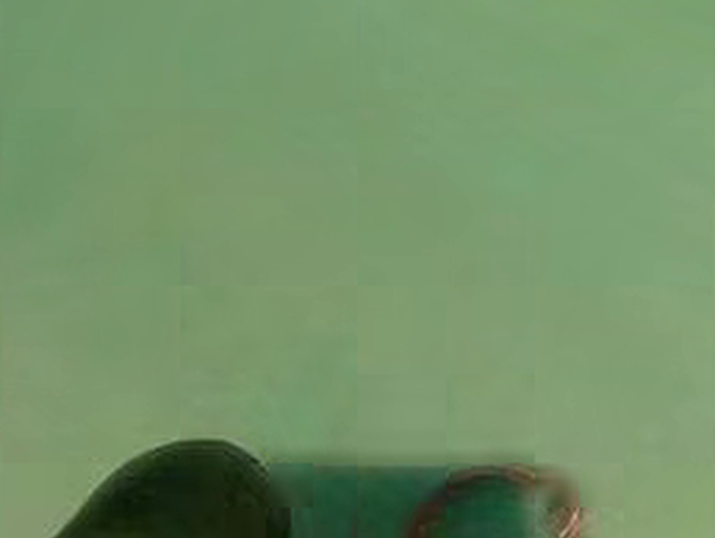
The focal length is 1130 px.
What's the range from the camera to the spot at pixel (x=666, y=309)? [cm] 13.9 cm.
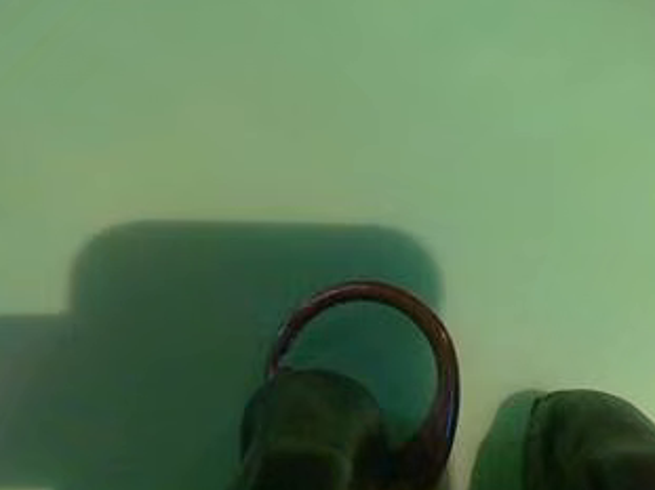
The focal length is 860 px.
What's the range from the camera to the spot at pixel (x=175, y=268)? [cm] 11.8 cm.
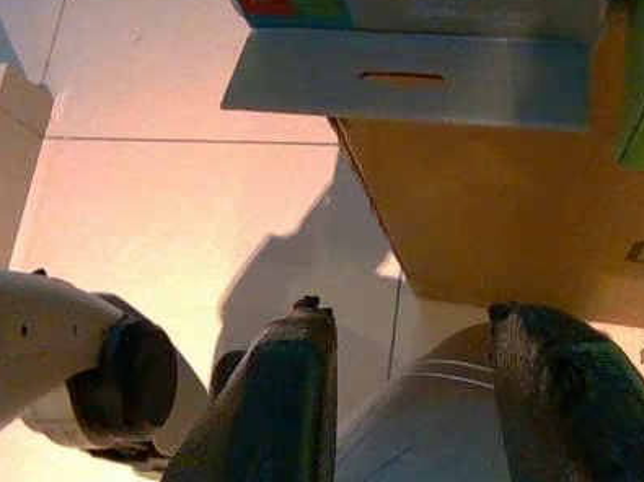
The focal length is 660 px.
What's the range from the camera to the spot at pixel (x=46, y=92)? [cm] 91.1 cm.
